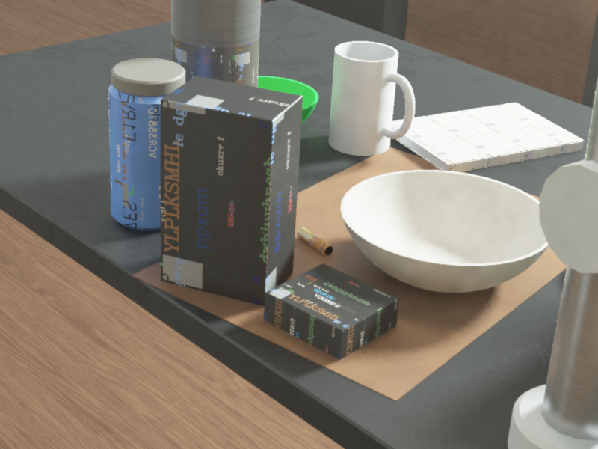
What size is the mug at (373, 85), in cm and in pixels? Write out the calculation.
True size ≈ 12.8 cm
Endpoints: (369, 155), (377, 42)
Size in pixels = √((377 − 369)² + (155 − 42)²) = 113 px
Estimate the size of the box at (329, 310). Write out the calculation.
True size ≈ 9.5 cm
Endpoints: (277, 286), (381, 334)
Size in pixels = √((381 − 277)² + (334 − 286)²) = 115 px
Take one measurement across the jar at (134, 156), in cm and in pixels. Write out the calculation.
True size ≈ 15.9 cm
Endpoints: (123, 224), (151, 58)
Size in pixels = √((151 − 123)² + (224 − 58)²) = 168 px
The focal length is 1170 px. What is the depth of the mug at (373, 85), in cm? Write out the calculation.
Distance from the camera = focal length × true size ÷ size in pixels = 1170 × 12.8 ÷ 113 = 132.5 cm
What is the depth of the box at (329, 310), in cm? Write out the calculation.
Distance from the camera = focal length × true size ÷ size in pixels = 1170 × 9.5 ÷ 115 = 96.7 cm
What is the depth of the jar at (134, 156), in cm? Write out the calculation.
Distance from the camera = focal length × true size ÷ size in pixels = 1170 × 15.9 ÷ 168 = 110.7 cm
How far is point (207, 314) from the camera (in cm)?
98.2
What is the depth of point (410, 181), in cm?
113.1
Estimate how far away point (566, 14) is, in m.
5.027
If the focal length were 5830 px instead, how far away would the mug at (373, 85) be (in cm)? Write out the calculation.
Distance from the camera = focal length × true size ÷ size in pixels = 5830 × 12.8 ÷ 113 = 660.4 cm
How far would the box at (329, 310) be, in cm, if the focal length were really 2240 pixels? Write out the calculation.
Distance from the camera = focal length × true size ÷ size in pixels = 2240 × 9.5 ÷ 115 = 185.0 cm
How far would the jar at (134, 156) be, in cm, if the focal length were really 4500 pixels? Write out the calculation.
Distance from the camera = focal length × true size ÷ size in pixels = 4500 × 15.9 ÷ 168 = 425.9 cm
